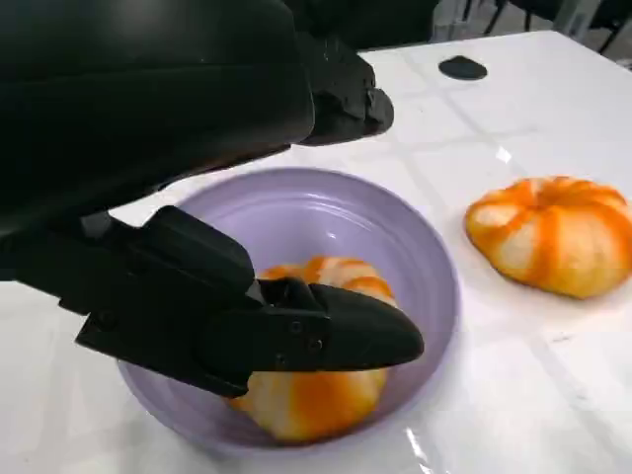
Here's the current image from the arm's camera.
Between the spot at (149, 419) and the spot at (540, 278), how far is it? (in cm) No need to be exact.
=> Approximately 24 centimetres
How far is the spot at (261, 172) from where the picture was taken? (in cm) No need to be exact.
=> Approximately 29 centimetres
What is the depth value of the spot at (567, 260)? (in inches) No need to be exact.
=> Approximately 9 inches
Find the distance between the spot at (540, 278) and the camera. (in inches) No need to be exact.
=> Approximately 9 inches
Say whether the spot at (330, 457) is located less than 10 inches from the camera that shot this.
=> Yes
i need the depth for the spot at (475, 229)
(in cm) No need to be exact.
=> Approximately 27 centimetres
